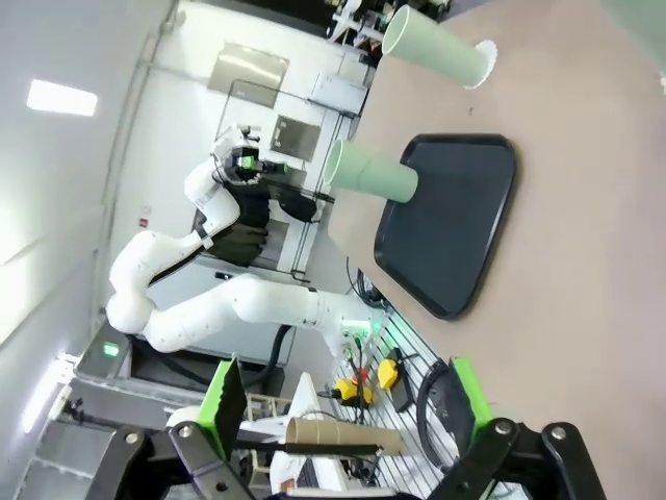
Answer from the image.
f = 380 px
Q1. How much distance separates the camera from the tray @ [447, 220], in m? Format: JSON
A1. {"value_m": 0.555}

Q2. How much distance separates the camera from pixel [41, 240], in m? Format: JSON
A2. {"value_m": 2.407}

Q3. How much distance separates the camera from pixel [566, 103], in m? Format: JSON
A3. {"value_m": 0.358}

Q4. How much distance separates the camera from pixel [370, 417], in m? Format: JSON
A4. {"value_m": 0.926}

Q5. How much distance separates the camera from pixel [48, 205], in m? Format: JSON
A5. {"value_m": 2.439}

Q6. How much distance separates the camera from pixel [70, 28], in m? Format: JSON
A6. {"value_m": 1.871}

